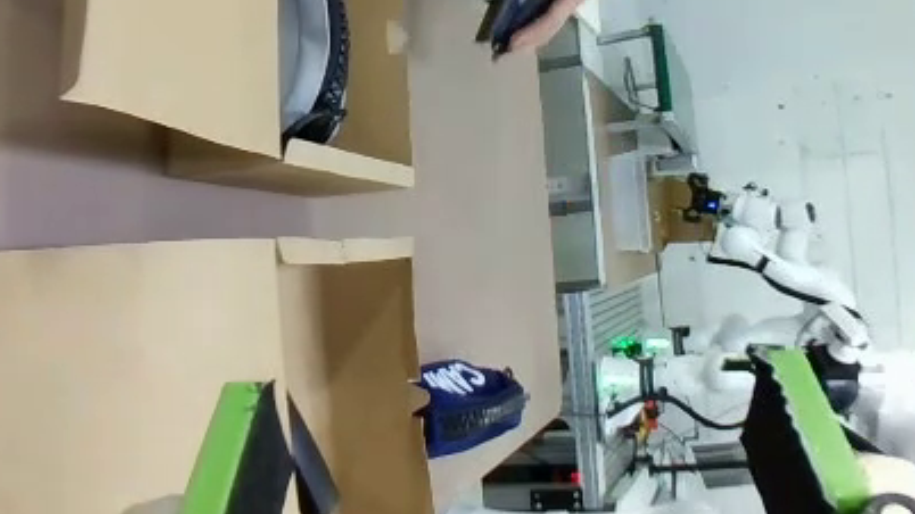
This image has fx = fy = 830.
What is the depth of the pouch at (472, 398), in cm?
82.0
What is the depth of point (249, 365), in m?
0.41
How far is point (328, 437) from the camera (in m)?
0.62
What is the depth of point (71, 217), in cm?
40.2
